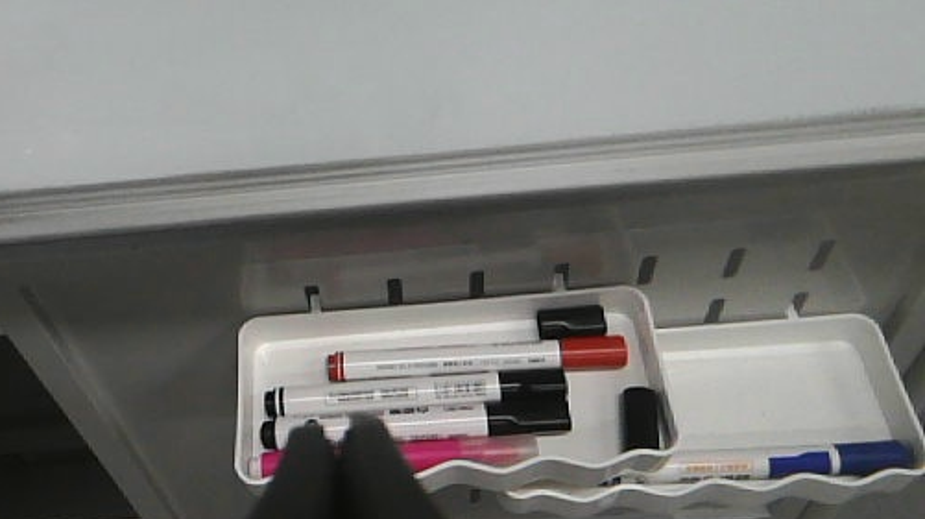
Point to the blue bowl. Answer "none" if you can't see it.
none
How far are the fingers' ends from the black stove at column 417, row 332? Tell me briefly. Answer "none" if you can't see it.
none
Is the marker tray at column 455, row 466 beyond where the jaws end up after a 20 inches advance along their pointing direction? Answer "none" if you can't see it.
No
